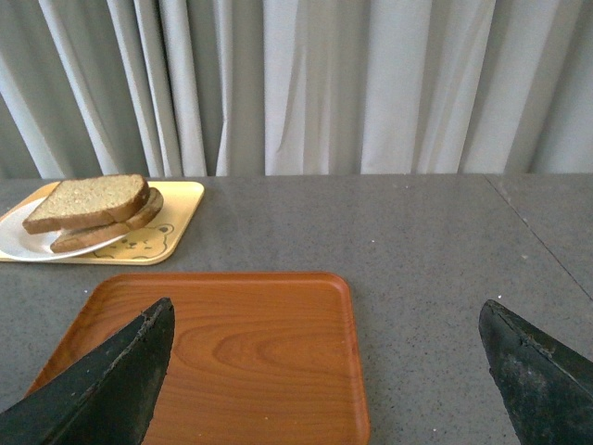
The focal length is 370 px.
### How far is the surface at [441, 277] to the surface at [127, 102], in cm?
I get 60.0 centimeters.

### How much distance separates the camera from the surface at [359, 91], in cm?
63.6 centimeters or so.

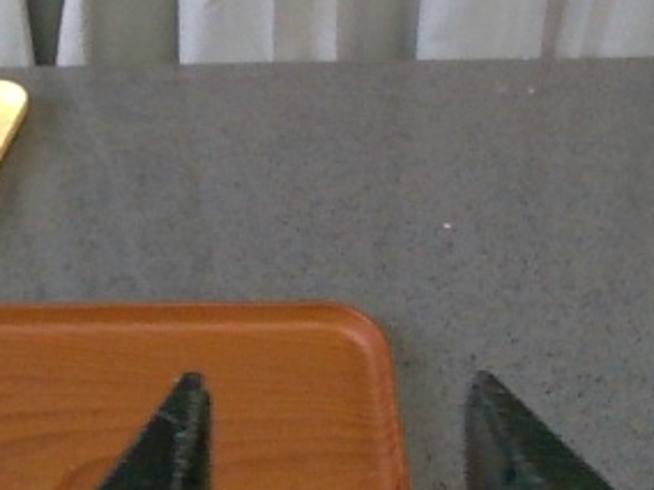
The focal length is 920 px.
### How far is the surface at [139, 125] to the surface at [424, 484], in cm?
I get 34.5 centimeters.

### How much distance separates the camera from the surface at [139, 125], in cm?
62.9 centimeters or so.

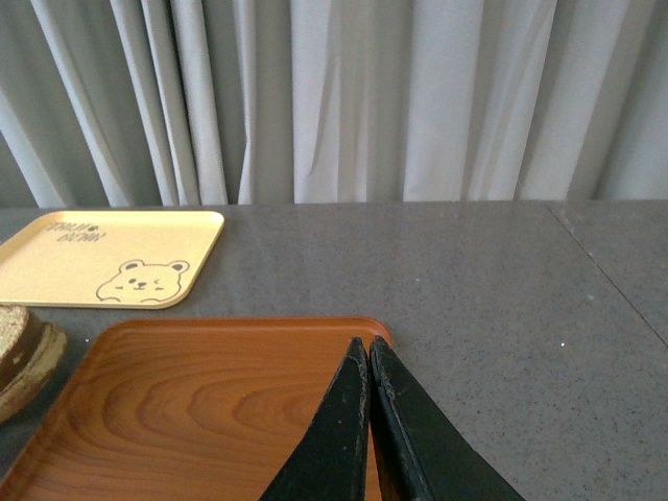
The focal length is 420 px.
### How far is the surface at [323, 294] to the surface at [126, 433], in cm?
I get 24.7 centimeters.

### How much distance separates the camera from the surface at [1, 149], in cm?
68.4 centimeters or so.

